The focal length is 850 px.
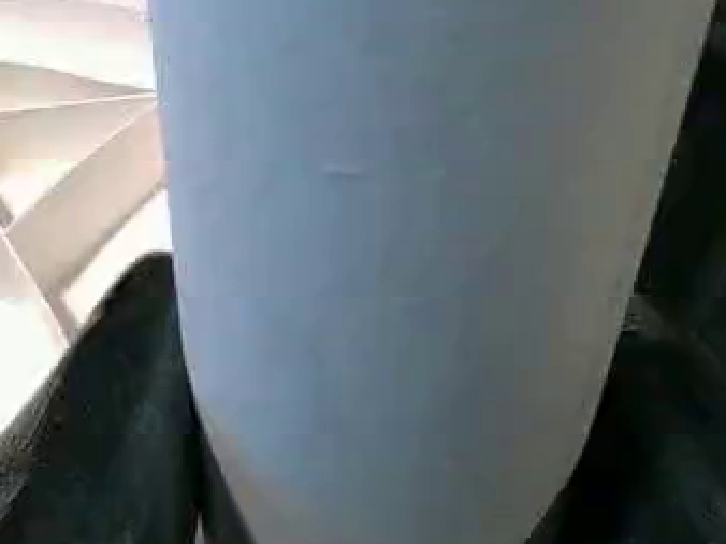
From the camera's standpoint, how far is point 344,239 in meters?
0.056

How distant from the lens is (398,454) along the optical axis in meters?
0.066

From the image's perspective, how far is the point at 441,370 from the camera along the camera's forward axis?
2.43 inches

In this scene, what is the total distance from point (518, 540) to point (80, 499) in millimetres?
39

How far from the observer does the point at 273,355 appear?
0.208 ft

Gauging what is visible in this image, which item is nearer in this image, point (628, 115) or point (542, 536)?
point (628, 115)

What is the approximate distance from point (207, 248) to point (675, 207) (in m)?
0.274

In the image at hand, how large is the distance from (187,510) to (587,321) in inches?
1.43

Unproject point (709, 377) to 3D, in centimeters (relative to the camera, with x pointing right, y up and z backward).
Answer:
(3.0, -0.9, -7.5)

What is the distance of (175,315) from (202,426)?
1.0 cm

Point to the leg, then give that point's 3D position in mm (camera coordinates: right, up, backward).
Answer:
(413, 140), at (3, 8, -52)

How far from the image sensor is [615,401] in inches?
2.97

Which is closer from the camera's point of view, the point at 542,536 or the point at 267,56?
the point at 267,56

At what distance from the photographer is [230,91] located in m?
0.054

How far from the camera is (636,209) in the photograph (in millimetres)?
62

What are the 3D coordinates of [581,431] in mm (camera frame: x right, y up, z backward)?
(19, -14, -75)

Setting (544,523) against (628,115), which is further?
(544,523)

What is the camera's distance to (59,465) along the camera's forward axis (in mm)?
60
